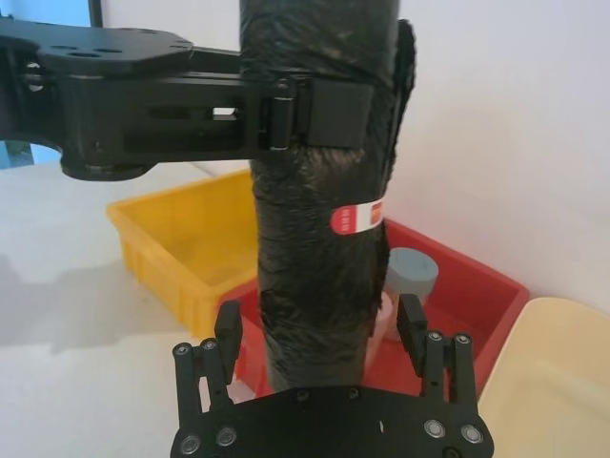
I want to know how far the spot at pixel x=595, y=65 is from the camera. In centimetres, please. Leave out the unit.
28.4
Quick one: depth of the spot at pixel x=244, y=370? In centimetres, please. Leave out the unit.
28.6
Find the depth of the spot at pixel x=478, y=144. In centimetres, please. Leave out the unit.
35.7
Quick sanity check: the spot at pixel x=587, y=266 more than 80 cm out from the camera? Return a boolean.
False
Which is nearer in depth, the spot at pixel x=357, y=172 or the spot at pixel x=507, y=223?
spot at pixel x=357, y=172
Tell me the distance from the viewpoint to the spot at pixel x=464, y=215. In centimetres, please. Leave out the unit.
38.4
